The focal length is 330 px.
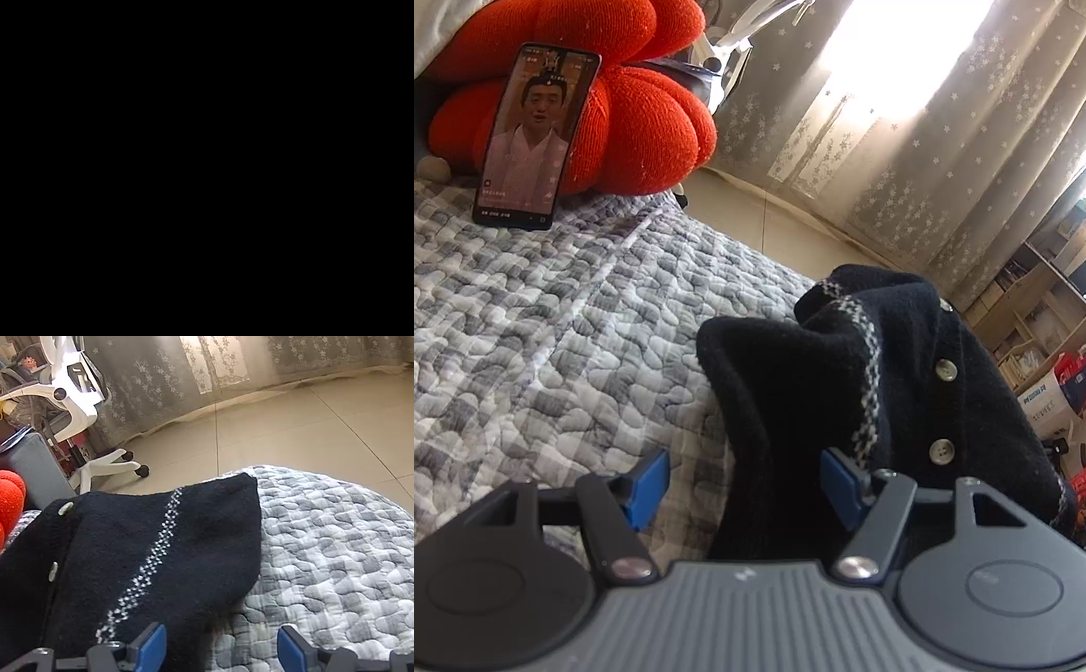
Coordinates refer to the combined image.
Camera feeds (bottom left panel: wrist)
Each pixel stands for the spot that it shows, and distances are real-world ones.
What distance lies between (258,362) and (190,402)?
47.3 centimetres

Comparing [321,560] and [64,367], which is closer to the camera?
[321,560]

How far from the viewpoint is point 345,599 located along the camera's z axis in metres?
0.239

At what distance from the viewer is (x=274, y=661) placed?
0.696ft

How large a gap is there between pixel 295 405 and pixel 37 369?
1390mm

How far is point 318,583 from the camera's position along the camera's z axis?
26.1cm

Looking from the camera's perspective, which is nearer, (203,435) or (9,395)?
(9,395)

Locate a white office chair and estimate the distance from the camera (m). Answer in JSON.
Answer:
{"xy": [71, 386], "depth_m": 1.180}

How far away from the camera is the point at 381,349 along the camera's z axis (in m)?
1.666

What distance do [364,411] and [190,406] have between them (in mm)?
1027

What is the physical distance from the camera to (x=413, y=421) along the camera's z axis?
1.198m

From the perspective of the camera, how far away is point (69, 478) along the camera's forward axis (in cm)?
154.4

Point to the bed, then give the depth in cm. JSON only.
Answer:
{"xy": [372, 567], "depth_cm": 25.7}

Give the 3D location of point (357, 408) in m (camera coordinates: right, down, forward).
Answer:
(0.717, -0.490, 1.446)

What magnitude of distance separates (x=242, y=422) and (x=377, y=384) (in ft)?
2.699

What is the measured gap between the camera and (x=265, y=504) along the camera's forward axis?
0.373 m

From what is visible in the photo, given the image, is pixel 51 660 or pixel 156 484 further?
pixel 156 484

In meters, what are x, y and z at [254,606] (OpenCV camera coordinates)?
(0.039, 0.084, 0.261)

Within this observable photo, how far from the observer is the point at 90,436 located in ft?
6.418
